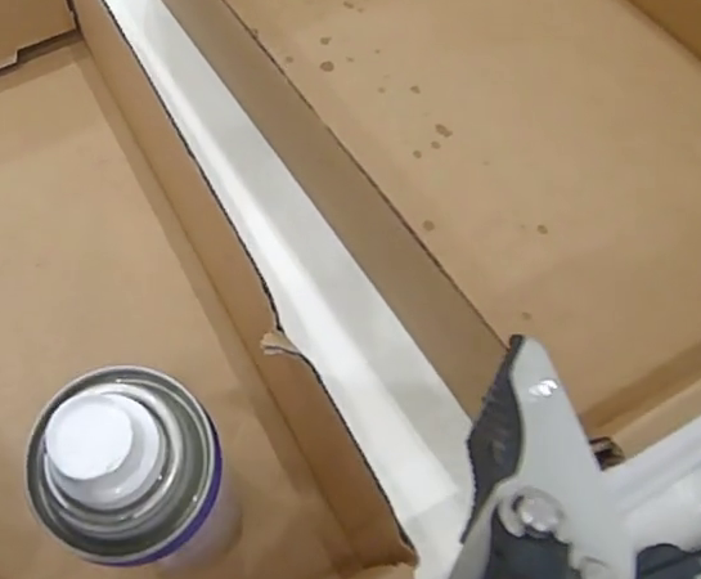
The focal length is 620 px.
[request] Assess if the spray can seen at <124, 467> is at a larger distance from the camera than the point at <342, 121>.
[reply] Nope
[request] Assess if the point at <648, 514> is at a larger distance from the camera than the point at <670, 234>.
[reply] Nope
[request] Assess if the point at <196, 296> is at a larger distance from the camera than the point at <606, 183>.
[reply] Nope
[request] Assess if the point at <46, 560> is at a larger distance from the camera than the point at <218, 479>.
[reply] Yep
